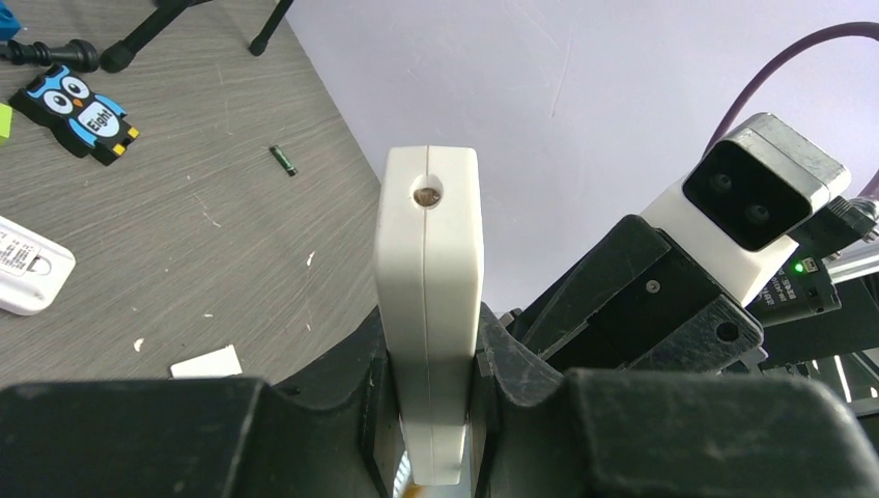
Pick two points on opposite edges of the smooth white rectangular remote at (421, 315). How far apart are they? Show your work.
True size ≈ 1.9 cm
Edges: (380, 315), (477, 315)
Size in pixels = 477 - 380 = 97 px
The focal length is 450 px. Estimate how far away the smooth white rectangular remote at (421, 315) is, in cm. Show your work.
Depth = focal length * true size / size in pixels = 450 * 1.9 / 97 = 8.8 cm
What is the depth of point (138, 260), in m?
0.354
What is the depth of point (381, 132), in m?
0.775
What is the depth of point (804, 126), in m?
0.667
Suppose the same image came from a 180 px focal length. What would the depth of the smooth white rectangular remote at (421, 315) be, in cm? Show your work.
Depth = focal length * true size / size in pixels = 180 * 1.9 / 97 = 3.5 cm
